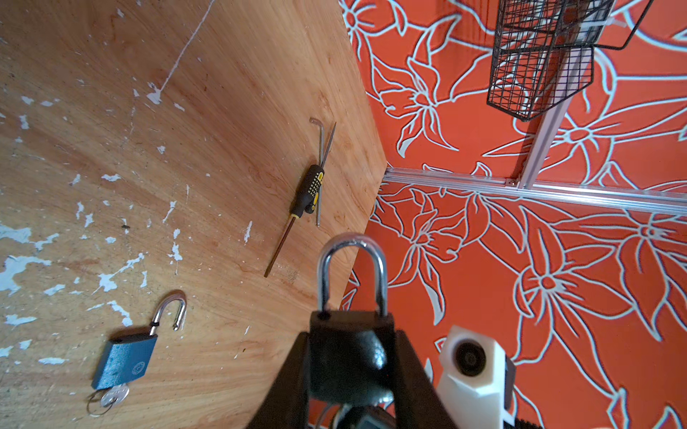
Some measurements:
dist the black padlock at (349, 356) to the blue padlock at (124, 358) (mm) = 253
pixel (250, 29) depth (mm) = 296
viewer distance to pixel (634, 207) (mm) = 578
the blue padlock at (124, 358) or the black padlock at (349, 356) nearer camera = black padlock
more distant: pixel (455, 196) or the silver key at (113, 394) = pixel (455, 196)
